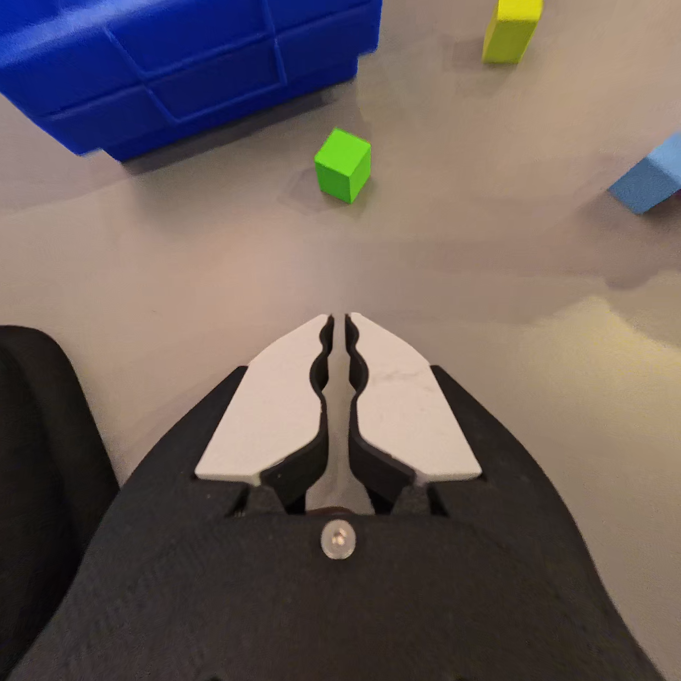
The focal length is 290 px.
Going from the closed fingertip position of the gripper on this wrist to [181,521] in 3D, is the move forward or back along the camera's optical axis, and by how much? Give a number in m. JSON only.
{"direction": "back", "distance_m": 0.088}

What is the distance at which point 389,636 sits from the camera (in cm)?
3.9

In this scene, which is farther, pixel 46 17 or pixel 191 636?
pixel 46 17

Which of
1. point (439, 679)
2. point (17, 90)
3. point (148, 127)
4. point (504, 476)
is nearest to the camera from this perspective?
point (439, 679)

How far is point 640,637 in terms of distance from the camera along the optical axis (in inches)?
5.19

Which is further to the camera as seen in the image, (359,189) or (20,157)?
(20,157)

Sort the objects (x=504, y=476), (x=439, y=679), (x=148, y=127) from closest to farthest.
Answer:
(x=439, y=679) → (x=504, y=476) → (x=148, y=127)

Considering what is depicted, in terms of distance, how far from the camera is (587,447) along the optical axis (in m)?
0.149

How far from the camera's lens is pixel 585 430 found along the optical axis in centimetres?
15.1

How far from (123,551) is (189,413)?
0.104ft

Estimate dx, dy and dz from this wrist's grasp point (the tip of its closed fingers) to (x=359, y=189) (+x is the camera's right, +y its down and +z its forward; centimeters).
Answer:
(1.2, -8.9, 4.5)

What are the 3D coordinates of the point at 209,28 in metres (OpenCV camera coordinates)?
(-0.067, -0.159, 0.146)

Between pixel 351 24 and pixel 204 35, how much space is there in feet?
0.268

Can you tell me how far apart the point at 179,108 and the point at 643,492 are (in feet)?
1.090

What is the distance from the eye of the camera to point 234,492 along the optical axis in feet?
0.196

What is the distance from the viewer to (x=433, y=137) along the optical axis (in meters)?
0.196

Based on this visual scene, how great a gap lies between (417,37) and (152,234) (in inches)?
9.55

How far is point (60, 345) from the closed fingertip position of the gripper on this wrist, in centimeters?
18.5

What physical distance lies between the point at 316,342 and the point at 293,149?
168mm

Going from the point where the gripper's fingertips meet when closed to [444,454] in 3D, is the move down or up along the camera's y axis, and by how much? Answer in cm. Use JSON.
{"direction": "down", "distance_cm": 3.7}

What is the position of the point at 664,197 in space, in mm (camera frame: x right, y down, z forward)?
(179, -79, 157)

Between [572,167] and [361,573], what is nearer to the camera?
[361,573]

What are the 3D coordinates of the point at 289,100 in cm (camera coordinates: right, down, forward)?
(-3.7, -17.7, 21.1)

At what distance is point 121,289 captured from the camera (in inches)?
7.45

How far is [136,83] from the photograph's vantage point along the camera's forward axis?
156 millimetres

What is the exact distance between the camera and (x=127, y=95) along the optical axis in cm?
15.9

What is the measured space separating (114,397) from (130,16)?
19.5 cm
